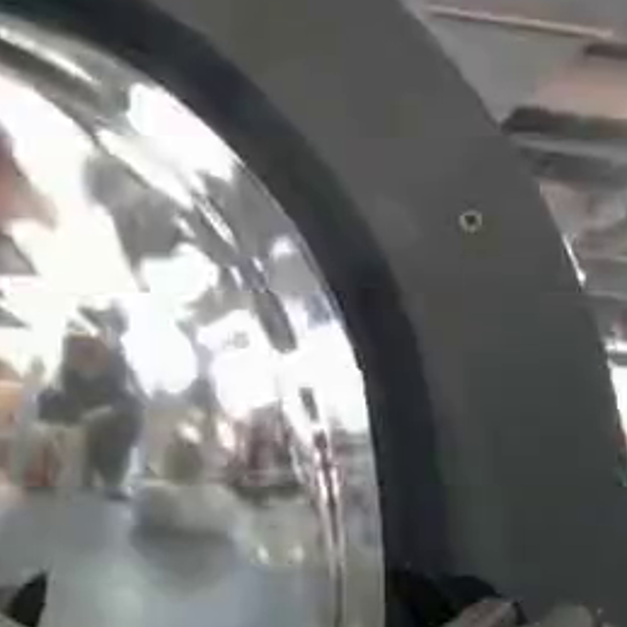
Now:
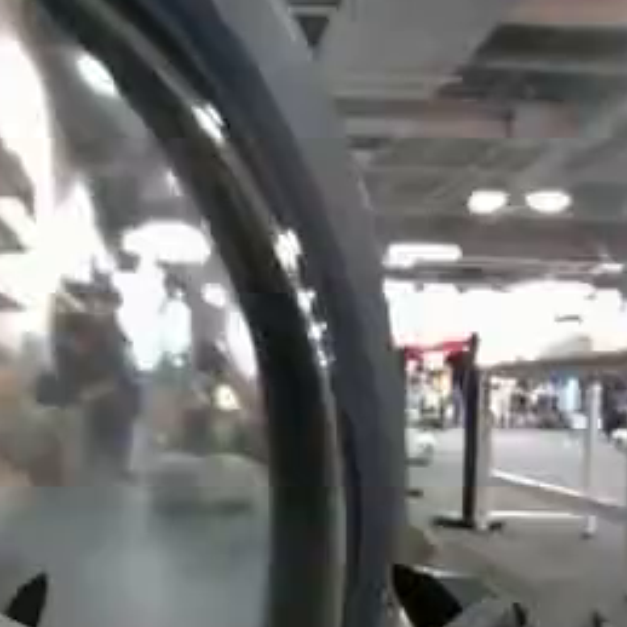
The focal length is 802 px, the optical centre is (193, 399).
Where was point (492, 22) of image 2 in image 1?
[513, 104]
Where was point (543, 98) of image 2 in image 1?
[560, 178]
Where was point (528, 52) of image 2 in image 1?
[547, 134]
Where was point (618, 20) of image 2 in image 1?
out of view
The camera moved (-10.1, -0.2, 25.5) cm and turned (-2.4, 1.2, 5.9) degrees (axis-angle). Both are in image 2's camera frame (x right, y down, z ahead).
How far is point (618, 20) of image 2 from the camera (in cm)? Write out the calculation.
Match in image 1: out of view, so can't triangulate
Estimated depth ~ 591.2 cm
